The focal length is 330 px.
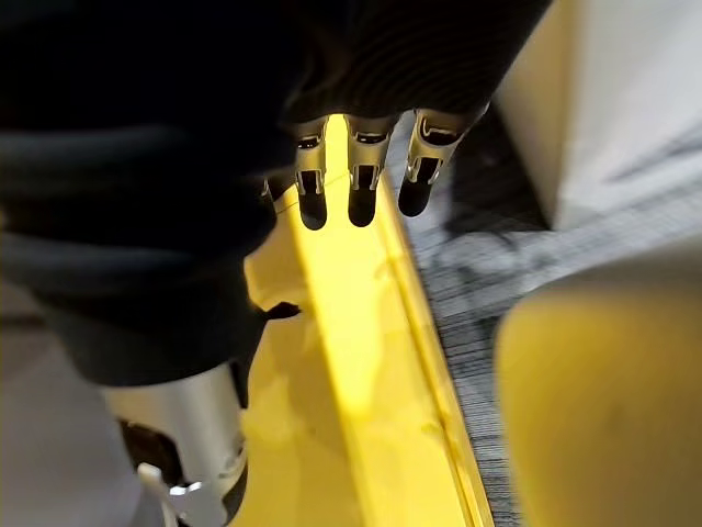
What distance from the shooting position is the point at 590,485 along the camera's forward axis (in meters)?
0.107

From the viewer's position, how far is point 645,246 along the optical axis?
45.1 cm

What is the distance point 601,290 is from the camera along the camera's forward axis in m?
0.082

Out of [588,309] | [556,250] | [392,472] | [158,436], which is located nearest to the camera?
[158,436]

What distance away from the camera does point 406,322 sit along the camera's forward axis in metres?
0.403

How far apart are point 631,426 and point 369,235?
1.120 ft

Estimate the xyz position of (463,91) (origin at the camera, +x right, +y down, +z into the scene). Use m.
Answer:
(0.026, -0.040, 0.070)

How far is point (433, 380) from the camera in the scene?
404 millimetres

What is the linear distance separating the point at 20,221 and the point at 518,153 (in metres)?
0.598

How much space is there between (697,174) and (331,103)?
57.4 centimetres

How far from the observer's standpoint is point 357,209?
0.525ft

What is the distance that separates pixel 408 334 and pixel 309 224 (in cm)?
28.1

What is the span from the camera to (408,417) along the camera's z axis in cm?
40.2

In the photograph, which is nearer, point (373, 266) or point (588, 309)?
point (588, 309)

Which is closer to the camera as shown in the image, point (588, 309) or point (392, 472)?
point (588, 309)

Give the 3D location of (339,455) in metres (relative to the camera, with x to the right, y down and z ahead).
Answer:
(-0.004, 0.228, 0.424)

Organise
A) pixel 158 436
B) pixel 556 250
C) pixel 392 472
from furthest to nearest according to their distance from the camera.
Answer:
pixel 556 250 > pixel 392 472 > pixel 158 436

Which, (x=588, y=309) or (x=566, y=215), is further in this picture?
(x=566, y=215)

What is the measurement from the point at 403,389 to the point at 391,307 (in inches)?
3.94

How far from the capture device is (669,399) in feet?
0.292

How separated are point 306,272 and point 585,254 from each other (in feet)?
1.337

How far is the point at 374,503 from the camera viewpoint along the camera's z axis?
1.359 ft

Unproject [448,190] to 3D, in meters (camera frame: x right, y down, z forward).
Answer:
(0.184, -0.151, 0.576)
